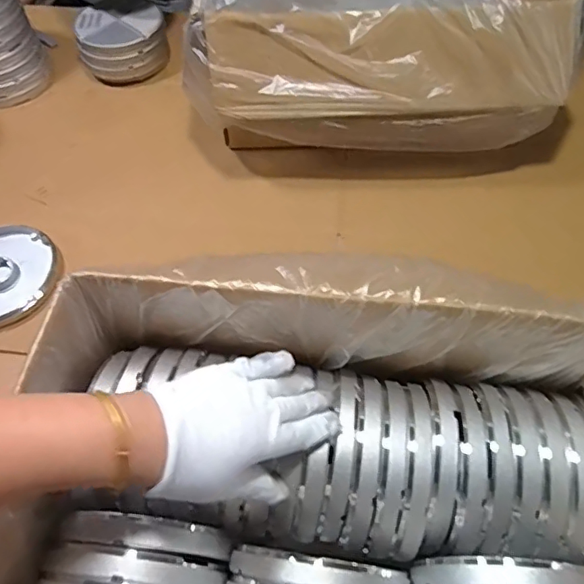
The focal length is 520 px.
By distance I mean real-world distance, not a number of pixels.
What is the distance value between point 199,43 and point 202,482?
458 millimetres

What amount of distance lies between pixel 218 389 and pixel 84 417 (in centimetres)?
8.7

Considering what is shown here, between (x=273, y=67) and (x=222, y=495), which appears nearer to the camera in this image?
(x=222, y=495)

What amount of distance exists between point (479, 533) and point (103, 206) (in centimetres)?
62.1

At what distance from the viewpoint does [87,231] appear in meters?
0.74

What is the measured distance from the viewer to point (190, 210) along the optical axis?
29.38 inches

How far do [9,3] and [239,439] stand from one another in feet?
2.35

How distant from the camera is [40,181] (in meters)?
0.78

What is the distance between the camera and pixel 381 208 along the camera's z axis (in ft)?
2.29

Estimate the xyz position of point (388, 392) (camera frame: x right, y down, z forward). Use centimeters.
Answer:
(8.2, 8.4, 45.4)

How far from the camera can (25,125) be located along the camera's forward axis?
80.4 cm

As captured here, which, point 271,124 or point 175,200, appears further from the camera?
point 175,200

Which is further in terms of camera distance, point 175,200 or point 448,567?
point 175,200

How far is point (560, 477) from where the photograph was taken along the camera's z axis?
16.14 inches

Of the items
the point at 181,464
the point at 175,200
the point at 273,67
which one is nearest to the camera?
the point at 181,464

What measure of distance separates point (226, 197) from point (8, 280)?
0.952ft

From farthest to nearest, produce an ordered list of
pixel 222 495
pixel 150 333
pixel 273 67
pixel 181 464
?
1. pixel 273 67
2. pixel 150 333
3. pixel 222 495
4. pixel 181 464

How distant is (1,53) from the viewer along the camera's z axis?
745 mm

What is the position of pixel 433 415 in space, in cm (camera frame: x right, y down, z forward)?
(11.5, 9.9, 43.4)

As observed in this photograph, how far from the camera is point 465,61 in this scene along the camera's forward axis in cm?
56.5

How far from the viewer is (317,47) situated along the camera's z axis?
57.2cm

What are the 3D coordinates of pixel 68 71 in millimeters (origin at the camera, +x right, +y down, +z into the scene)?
(-373, -369, 853)

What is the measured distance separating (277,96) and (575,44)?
1.145 feet
